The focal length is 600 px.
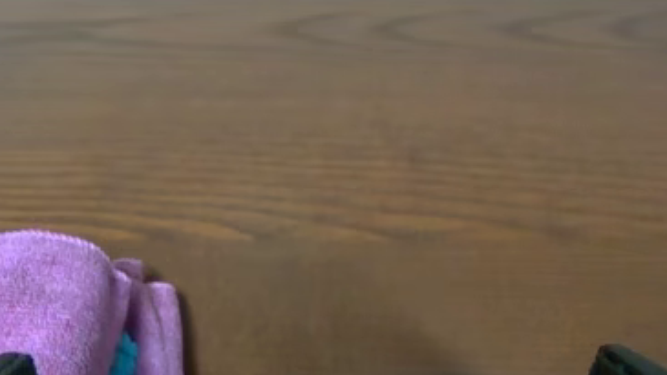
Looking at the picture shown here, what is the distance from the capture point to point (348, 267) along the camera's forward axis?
1.025ft

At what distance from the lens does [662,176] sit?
14.68 inches

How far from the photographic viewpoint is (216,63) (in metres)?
0.47

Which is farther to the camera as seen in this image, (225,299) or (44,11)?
(44,11)

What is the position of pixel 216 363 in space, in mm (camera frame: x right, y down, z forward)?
(-53, 79, 267)

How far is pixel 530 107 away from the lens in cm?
42.8

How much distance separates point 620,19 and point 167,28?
1.328 feet

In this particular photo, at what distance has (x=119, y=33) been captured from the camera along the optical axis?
51.1cm

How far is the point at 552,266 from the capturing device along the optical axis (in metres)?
0.32

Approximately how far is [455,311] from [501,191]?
0.10m

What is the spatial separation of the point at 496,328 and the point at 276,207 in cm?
13.6

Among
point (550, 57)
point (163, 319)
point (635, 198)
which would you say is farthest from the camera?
point (550, 57)

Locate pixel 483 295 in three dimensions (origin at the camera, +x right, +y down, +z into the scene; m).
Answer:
(0.074, 0.053, 0.300)

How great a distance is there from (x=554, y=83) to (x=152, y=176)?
11.89 inches

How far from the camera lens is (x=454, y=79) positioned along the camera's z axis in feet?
1.49

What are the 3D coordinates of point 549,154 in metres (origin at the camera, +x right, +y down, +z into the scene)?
(0.137, -0.021, 0.387)

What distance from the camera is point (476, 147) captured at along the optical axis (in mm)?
391

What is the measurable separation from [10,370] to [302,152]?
30.4 cm

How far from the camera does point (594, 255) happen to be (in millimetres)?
322

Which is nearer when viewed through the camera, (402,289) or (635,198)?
(402,289)

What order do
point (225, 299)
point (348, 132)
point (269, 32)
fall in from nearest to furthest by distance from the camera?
point (225, 299) < point (348, 132) < point (269, 32)

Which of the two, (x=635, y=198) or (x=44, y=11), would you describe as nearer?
(x=635, y=198)

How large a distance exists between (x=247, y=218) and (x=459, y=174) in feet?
0.43
